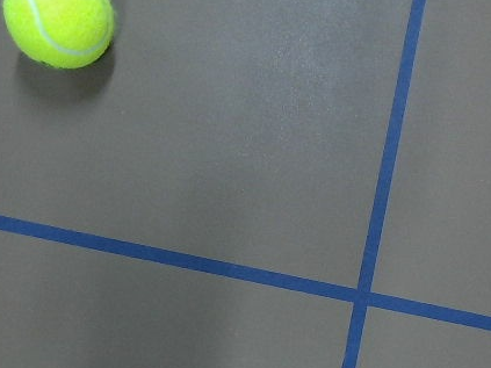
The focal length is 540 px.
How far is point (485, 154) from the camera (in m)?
0.40
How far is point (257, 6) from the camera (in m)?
0.40
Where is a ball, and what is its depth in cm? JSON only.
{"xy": [60, 19], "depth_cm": 33.6}
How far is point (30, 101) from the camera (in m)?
0.39
